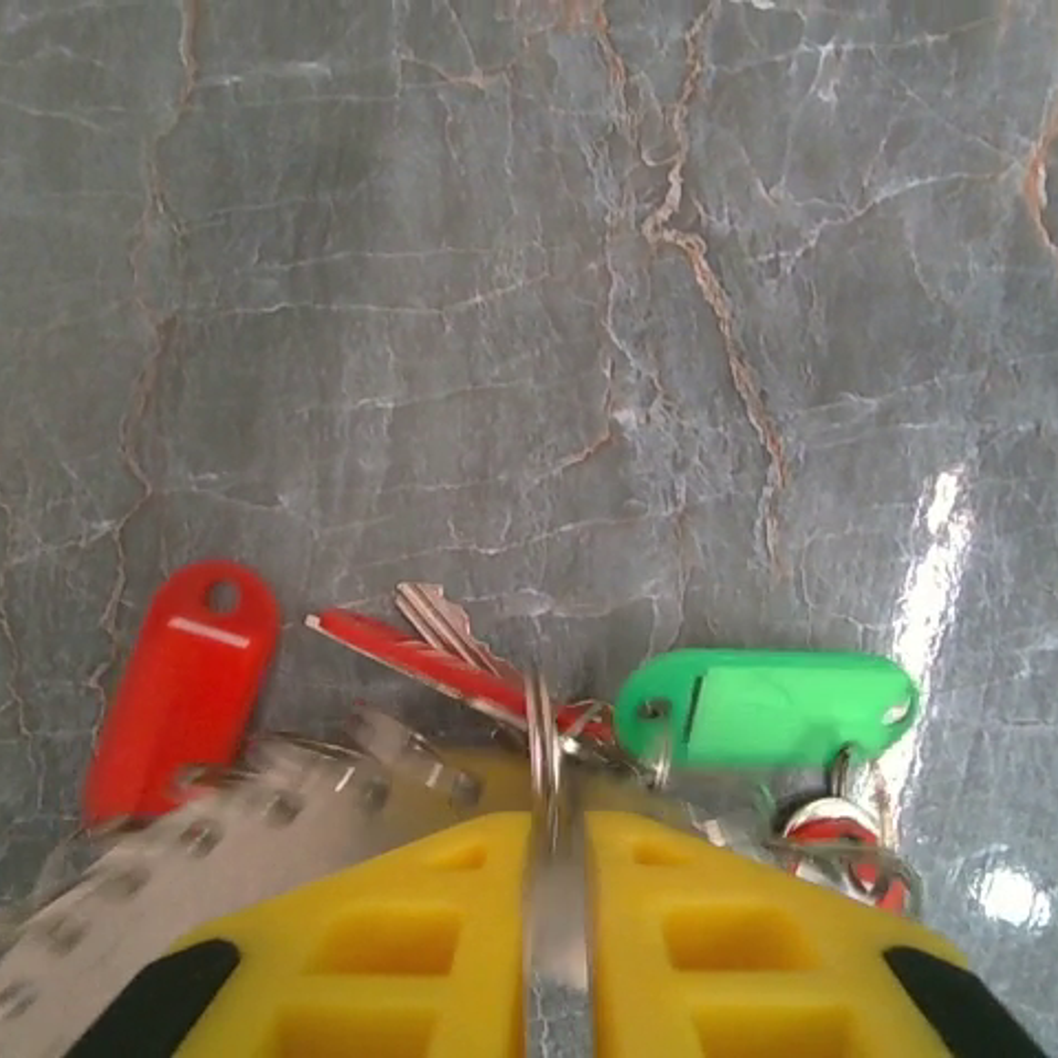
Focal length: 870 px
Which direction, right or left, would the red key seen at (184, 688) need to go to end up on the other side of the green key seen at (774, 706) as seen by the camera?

Right.

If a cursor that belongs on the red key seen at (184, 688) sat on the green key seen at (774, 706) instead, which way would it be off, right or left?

Right.

